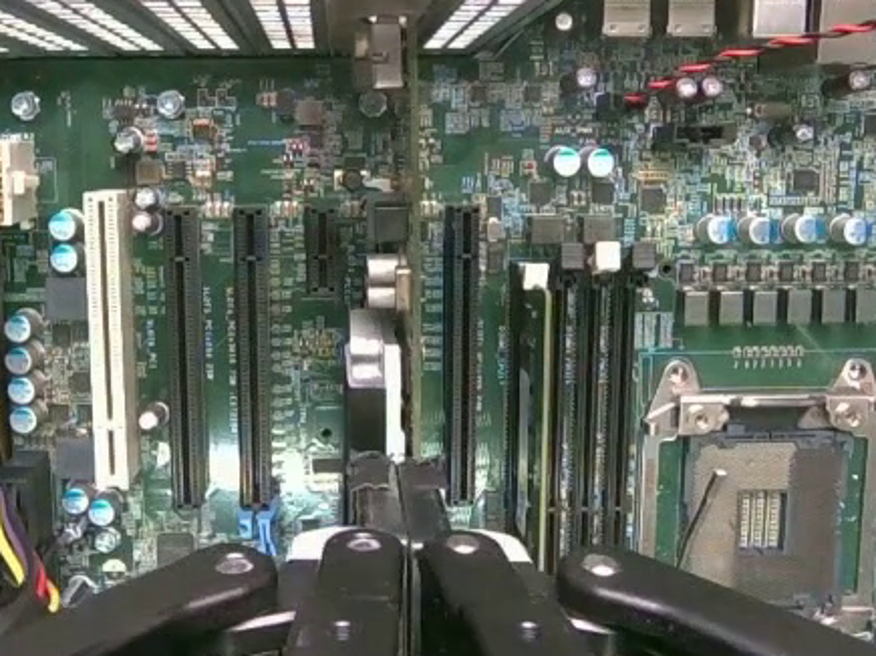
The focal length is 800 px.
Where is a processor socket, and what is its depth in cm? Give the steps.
Location: (760, 506)
Opposite edges: (683, 511), (838, 522)
Apparent span = √((838 - 683)² + (522 - 511)²) = 155 px
Physical span ≈ 5.0 cm
Depth = focal length × physical span / apparent span = 800 × 5.0 / 155 = 25.8 cm
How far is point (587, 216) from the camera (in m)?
0.232
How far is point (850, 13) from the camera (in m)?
0.202
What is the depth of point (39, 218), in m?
0.232
